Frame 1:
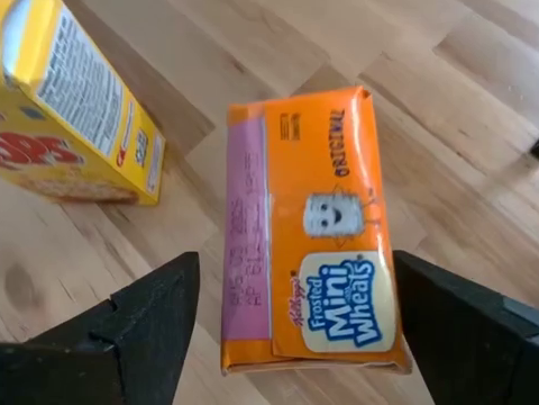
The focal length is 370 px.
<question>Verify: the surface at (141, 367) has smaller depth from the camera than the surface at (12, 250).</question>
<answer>Yes.</answer>
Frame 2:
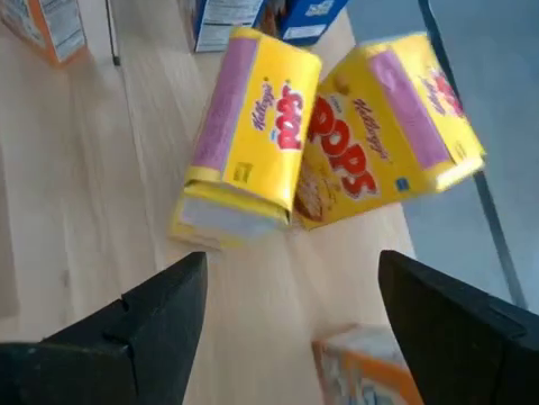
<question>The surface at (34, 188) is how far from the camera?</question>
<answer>Roughly 344 mm.</answer>
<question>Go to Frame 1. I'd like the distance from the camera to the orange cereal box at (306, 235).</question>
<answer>Roughly 86 mm.</answer>
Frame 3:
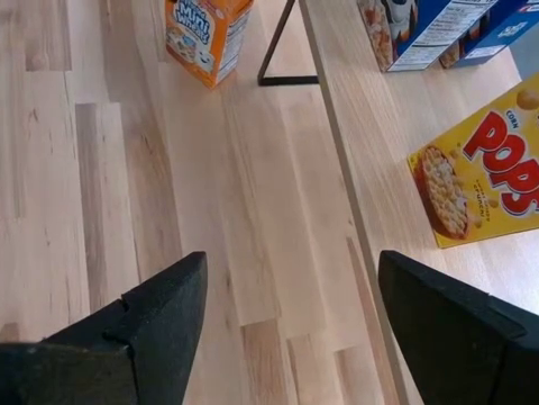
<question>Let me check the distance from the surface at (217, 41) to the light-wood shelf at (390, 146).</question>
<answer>Roughly 194 mm.</answer>
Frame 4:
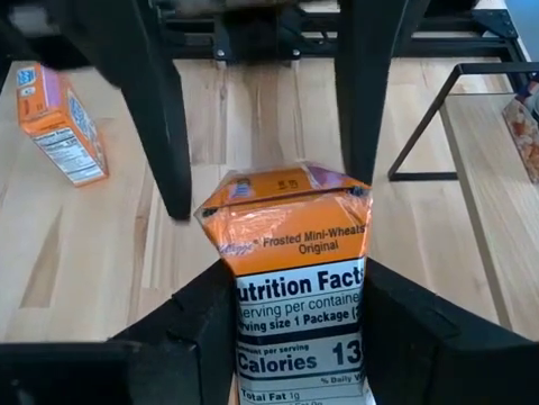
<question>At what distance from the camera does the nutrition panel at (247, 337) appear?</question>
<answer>Roughly 83 mm.</answer>
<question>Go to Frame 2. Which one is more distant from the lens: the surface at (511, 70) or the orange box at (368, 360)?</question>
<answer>The surface at (511, 70).</answer>
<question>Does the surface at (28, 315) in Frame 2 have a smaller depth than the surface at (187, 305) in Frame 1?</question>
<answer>No.</answer>
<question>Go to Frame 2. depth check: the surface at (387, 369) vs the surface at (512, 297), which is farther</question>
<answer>The surface at (512, 297).</answer>
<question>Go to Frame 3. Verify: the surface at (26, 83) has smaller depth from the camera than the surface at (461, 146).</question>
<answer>No.</answer>
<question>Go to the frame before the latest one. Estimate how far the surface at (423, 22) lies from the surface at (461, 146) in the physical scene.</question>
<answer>Roughly 88 mm.</answer>
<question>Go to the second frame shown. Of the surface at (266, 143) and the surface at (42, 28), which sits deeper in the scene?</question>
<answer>The surface at (42, 28).</answer>
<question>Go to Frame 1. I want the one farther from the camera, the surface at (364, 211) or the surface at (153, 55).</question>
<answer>The surface at (153, 55).</answer>
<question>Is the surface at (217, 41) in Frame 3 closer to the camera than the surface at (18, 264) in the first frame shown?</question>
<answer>No.</answer>
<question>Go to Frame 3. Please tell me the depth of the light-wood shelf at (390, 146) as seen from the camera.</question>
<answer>Roughly 276 mm.</answer>
